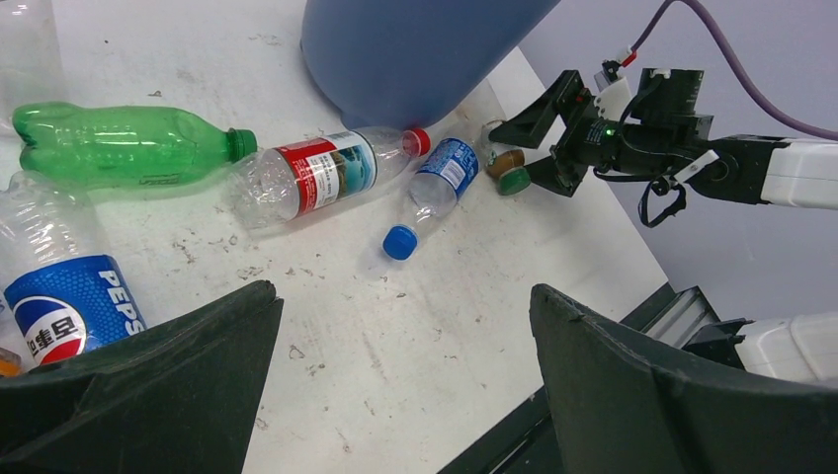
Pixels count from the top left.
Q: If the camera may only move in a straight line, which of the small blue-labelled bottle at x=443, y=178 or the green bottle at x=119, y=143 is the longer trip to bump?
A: The small blue-labelled bottle.
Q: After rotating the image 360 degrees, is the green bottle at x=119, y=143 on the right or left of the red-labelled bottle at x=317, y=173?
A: Left.
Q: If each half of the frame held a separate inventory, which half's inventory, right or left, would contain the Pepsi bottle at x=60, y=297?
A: Left.
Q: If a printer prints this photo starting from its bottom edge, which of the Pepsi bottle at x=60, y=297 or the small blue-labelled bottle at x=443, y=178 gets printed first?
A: The Pepsi bottle.
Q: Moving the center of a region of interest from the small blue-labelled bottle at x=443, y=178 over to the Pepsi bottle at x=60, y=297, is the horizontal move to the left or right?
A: Left.
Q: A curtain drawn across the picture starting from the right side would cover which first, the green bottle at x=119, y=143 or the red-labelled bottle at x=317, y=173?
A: The red-labelled bottle.
